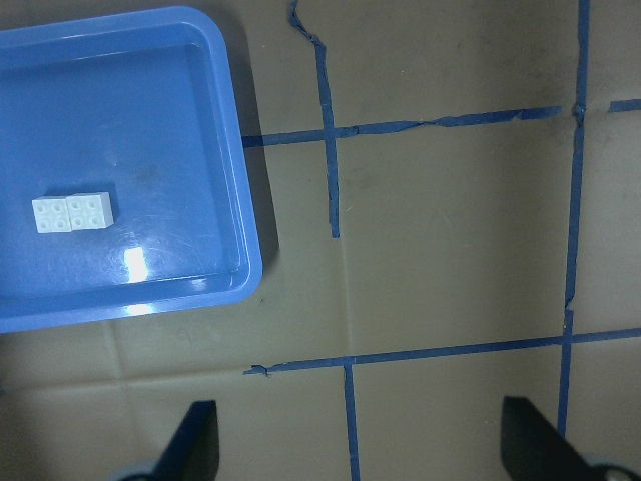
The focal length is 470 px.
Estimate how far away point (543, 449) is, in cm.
11.7
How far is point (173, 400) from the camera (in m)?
0.514
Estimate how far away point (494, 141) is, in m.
0.443
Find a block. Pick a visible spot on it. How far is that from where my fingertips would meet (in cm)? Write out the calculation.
Where the fingertips would meet: pixel (356, 408), depth ≈ 16.0 cm
Block: pixel (50, 209), depth ≈ 43.4 cm
Forward = object depth − fingertip depth = 43.4 − 16.0 = 27.4 cm
Right of the fingertips ≈ -26.6 cm
Down from the fingertips ≈ -8.6 cm
Distance = √(forward² + right² + down²) = √(27.4² + (-26.6)² + (-8.6)²) = 39.1 cm
